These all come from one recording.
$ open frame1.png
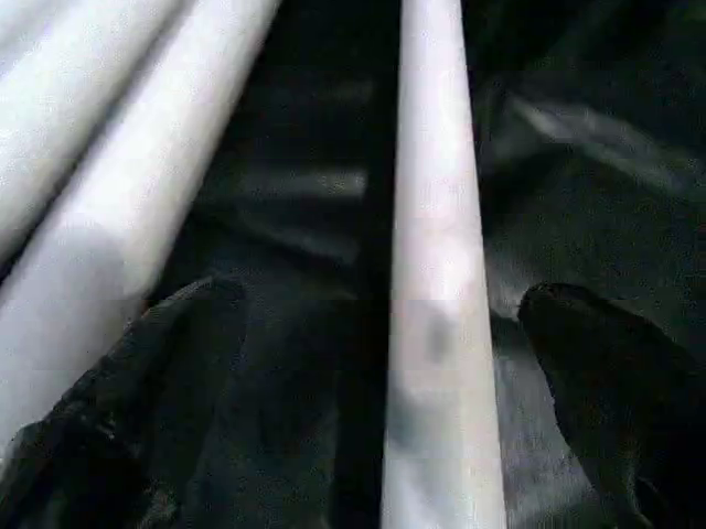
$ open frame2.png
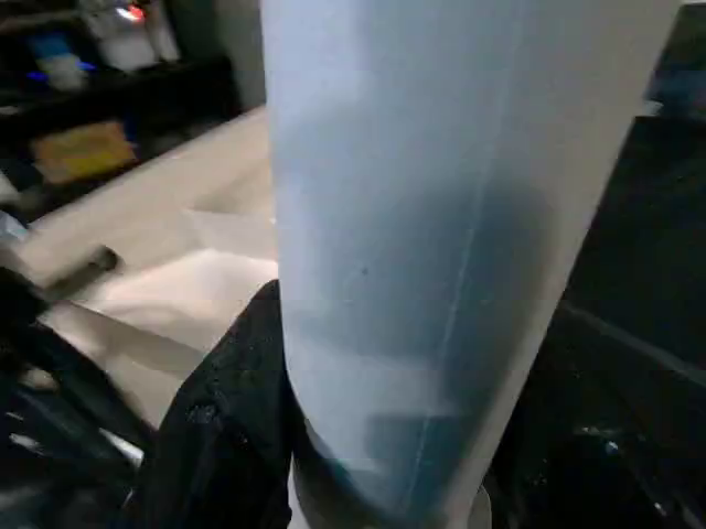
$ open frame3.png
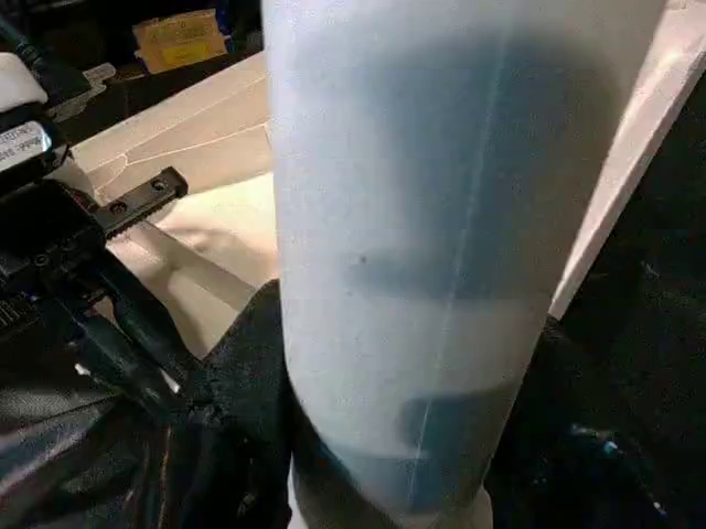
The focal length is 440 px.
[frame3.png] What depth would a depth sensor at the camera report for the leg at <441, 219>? 0.048 m
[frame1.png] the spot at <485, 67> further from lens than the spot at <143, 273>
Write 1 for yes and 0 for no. 1
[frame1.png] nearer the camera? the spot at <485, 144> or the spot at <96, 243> the spot at <96, 243>
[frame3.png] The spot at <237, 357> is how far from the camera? 0.073 m
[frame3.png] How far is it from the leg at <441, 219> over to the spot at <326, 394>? 0.033 m
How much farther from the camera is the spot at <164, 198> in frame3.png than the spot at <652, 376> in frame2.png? 0.038 m
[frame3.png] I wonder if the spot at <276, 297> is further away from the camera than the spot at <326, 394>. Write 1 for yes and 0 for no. 1
